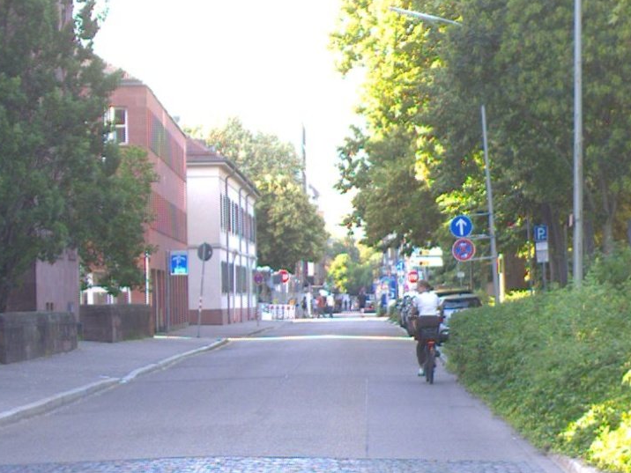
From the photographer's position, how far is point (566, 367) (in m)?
31.5

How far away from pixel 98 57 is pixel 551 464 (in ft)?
147

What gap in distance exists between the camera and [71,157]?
66.4 metres

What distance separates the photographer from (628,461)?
2348cm

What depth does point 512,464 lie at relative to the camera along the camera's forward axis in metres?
25.6

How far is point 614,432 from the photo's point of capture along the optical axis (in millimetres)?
25723

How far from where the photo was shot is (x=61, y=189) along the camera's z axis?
70.4 metres

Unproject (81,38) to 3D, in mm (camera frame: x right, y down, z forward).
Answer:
(-5375, -4525, 69758)

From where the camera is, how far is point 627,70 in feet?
199

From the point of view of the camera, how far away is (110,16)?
6990 cm

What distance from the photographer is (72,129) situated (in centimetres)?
6589

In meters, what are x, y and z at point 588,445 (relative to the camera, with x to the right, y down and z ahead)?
(2.35, 1.79, 25.99)

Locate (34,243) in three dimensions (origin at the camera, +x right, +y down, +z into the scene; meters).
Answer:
(-6.08, 0.15, 65.51)

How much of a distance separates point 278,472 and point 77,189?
4157cm
